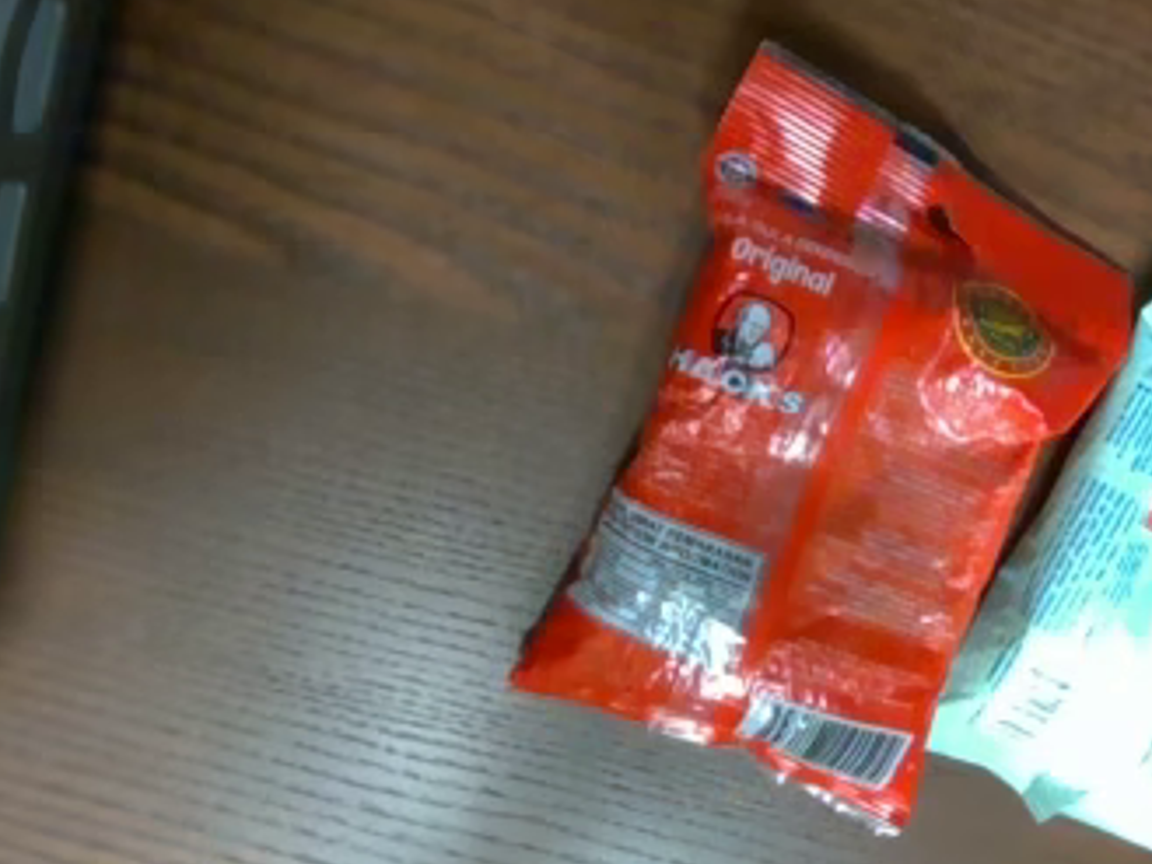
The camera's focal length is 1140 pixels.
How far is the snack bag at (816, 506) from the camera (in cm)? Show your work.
True size ≈ 15.0 cm
Opposite edges: (726, 741), (952, 157)
Apparent size = √((952 - 726)² + (741 - 157)²) = 626 px
Distance = focal length × true size / apparent size = 1140 × 15.0 / 626 = 27.3 cm
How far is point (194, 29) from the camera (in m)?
0.264
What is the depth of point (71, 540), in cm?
28.7
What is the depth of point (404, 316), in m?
0.282
